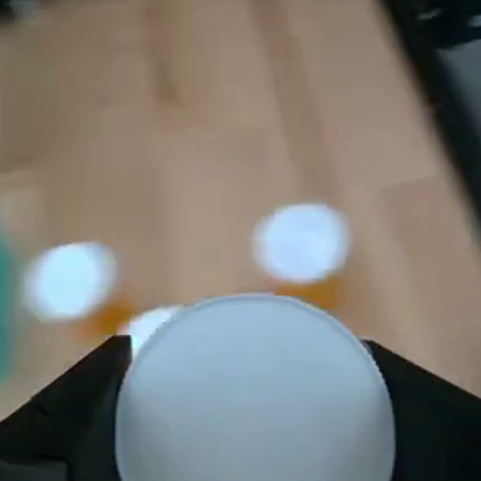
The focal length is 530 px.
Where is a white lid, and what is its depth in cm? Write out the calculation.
Position in the image: (255, 442)
Edge pixels: (117, 432), (393, 432)
Span in pixels = 393 - 117 = 276 px
Real span ≈ 4.6 cm
Distance from the camera = focal length · real span / span in pixels = 530 · 4.6 / 276 = 8.8 cm
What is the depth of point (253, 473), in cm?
8.9
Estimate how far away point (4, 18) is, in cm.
53.7
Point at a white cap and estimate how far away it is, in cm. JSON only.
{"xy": [69, 283], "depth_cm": 29.2}
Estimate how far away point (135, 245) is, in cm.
38.3
